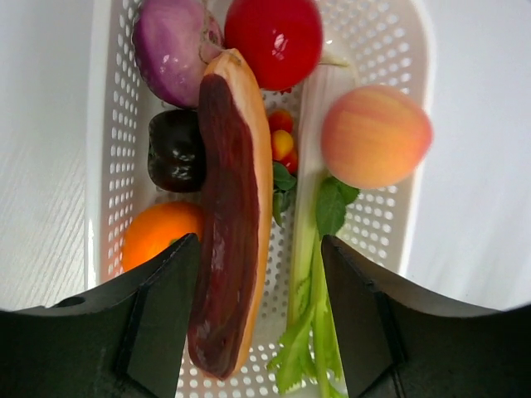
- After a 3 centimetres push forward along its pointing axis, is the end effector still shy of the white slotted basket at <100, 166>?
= yes
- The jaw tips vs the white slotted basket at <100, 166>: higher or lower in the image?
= lower
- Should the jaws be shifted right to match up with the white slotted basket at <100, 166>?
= no
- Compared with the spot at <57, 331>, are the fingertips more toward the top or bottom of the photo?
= top
